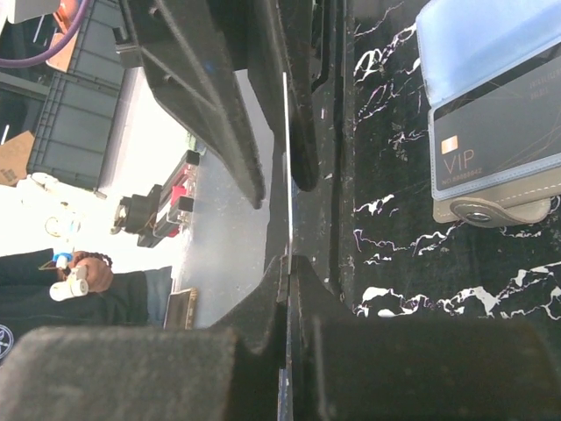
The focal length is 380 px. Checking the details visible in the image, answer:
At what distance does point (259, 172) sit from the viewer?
0.450ft

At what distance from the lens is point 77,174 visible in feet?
6.91

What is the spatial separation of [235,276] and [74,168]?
195.0 cm

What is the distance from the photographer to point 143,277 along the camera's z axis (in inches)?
48.71

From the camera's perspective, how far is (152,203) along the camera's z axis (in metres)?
1.05

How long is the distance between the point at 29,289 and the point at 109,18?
78.15 inches

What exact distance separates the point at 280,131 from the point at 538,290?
135 mm

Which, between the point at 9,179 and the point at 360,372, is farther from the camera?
the point at 9,179

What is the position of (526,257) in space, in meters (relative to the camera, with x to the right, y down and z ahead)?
(0.116, 0.022, 0.173)

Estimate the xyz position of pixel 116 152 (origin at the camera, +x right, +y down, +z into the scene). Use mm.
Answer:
(-948, -336, 2233)

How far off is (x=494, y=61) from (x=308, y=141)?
0.432 ft

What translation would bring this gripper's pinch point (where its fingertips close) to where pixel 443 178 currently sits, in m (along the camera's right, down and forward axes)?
(0.089, -0.039, 0.065)

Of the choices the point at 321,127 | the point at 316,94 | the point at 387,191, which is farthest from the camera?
the point at 316,94

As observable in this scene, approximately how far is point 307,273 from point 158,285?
119.1 cm

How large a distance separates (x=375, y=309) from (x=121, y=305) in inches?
43.36

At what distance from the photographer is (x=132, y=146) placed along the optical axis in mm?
2280

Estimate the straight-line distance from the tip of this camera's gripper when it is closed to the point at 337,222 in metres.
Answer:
0.18

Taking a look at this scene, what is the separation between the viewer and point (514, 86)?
0.608ft

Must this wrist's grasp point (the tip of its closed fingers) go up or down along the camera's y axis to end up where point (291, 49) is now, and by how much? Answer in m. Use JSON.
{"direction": "up", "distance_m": 0.077}

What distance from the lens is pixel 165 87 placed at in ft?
0.56

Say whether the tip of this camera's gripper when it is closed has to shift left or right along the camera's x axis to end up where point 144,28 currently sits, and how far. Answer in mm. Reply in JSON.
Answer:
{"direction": "left", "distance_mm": 58}

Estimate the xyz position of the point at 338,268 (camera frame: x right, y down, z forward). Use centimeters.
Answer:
(4.8, 4.7, 30.7)

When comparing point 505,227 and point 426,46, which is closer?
point 505,227

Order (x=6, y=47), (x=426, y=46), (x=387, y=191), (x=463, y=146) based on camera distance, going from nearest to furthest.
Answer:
(x=463, y=146)
(x=426, y=46)
(x=387, y=191)
(x=6, y=47)

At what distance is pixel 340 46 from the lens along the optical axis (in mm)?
379

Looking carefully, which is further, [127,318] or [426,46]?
[127,318]

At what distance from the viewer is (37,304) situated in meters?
1.04
